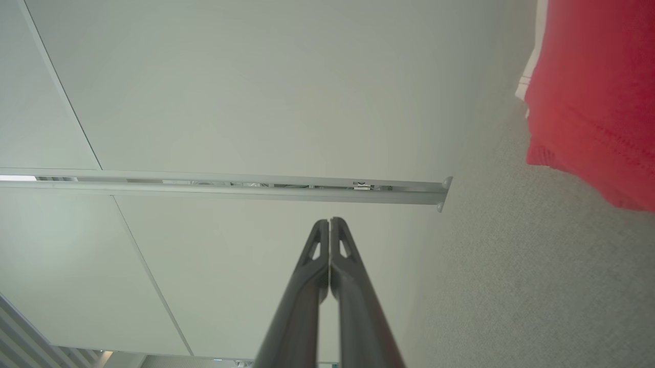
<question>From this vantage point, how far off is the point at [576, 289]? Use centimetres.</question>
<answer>19.5</answer>
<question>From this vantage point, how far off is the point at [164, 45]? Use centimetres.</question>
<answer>42.9</answer>
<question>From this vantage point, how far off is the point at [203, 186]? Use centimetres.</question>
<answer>57.7</answer>
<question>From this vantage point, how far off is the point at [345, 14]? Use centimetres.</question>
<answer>40.5</answer>
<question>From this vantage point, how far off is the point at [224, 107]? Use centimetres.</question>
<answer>48.0</answer>
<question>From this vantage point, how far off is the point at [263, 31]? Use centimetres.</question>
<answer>41.9</answer>
